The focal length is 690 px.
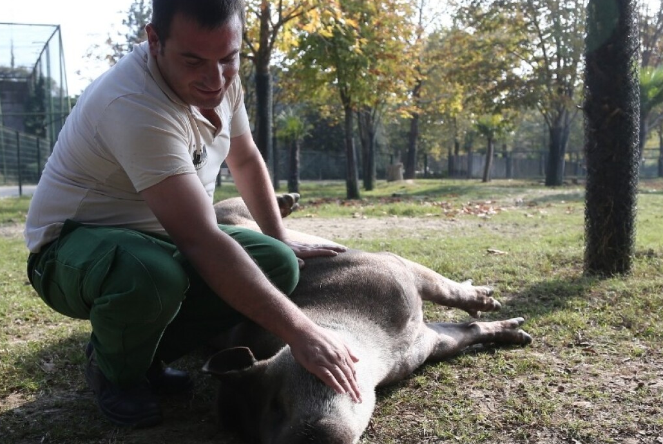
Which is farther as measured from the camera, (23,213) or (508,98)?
(508,98)

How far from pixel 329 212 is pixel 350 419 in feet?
31.8

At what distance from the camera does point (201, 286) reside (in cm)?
310

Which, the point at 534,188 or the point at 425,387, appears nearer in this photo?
the point at 425,387

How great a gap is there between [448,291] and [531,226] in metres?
5.68

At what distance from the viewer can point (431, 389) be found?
3296 mm

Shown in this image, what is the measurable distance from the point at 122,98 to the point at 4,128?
1998cm

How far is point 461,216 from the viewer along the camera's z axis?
1128cm

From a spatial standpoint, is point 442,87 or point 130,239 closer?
point 130,239

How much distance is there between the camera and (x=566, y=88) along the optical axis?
23.5 metres

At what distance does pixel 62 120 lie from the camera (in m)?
25.8

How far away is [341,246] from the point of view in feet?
12.8

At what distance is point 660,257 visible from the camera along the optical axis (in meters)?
6.15

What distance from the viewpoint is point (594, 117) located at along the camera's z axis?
17.7 feet

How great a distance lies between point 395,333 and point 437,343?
0.41 metres

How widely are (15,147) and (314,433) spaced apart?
2261cm

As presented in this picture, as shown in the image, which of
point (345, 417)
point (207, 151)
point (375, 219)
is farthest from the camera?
point (375, 219)

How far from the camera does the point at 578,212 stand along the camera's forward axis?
38.4 ft

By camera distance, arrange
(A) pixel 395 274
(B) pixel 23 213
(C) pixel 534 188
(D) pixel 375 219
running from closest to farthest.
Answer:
(A) pixel 395 274
(D) pixel 375 219
(B) pixel 23 213
(C) pixel 534 188

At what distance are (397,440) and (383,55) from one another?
14943 mm

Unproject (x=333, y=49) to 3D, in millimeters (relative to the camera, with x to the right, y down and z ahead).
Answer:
(46, -3957, 15908)

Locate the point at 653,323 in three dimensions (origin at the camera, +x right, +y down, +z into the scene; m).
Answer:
(1.96, 0.62, 4.17)

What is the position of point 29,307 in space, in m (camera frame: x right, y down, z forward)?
(-2.18, 0.62, 5.03)
